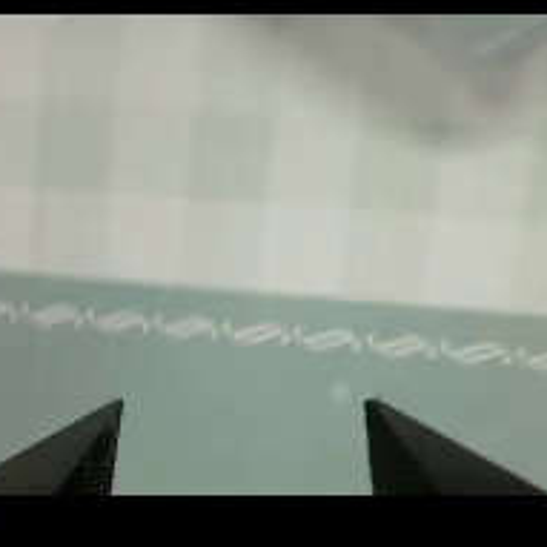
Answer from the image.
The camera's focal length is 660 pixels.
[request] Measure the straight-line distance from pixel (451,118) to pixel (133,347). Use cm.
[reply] 18.9cm
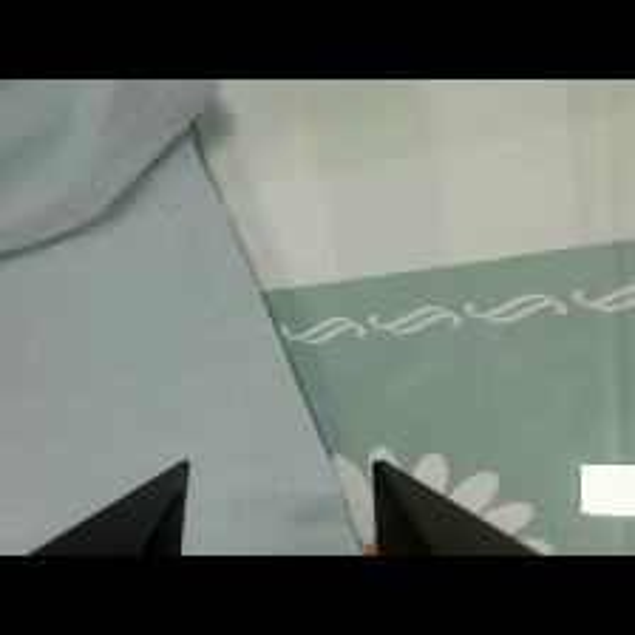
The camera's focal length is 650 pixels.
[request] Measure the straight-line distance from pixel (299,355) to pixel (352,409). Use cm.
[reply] 3.2cm
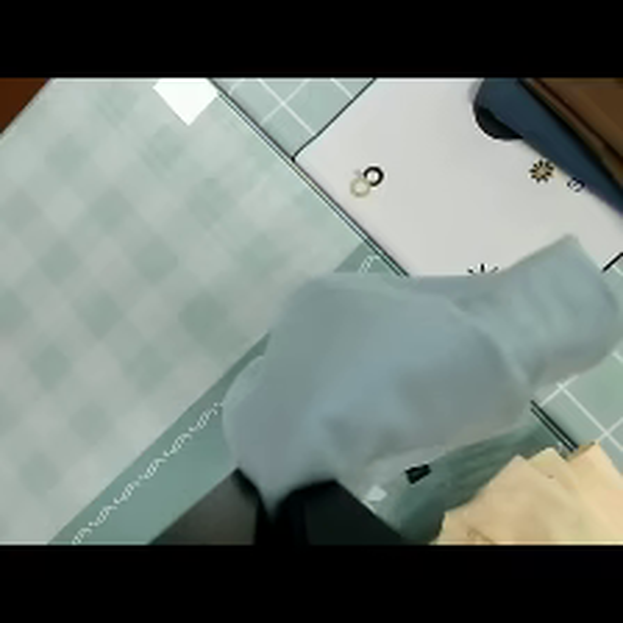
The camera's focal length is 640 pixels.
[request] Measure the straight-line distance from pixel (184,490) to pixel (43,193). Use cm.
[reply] 35.3cm
